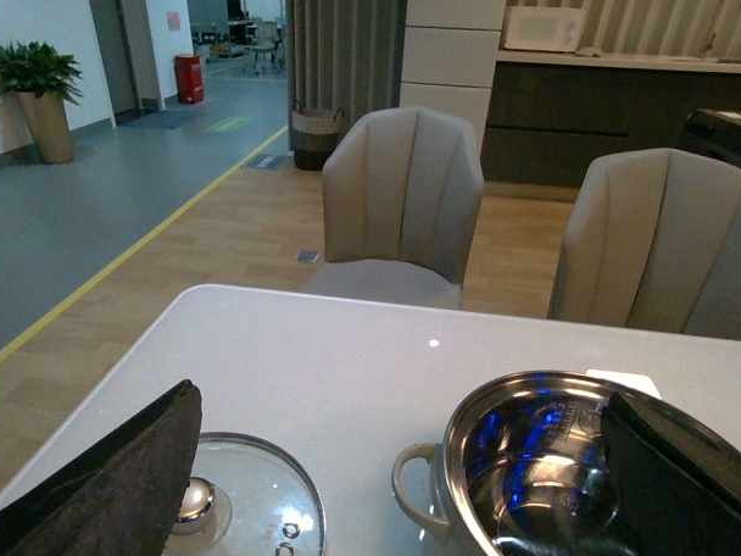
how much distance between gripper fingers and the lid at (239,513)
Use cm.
Around 42cm to the lid at (239,513).
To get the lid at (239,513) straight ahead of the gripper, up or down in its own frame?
Move down.
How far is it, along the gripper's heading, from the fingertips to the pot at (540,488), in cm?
About 22cm, forward only.
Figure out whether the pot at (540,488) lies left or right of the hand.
The pot at (540,488)? right.
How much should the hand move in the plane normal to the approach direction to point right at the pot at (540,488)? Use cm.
Move the gripper 16cm right and 30cm down.
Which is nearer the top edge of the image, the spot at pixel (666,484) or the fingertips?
The fingertips are nearer the top of the image than the spot at pixel (666,484).
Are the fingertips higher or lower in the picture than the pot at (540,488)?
The fingertips are higher in the picture.
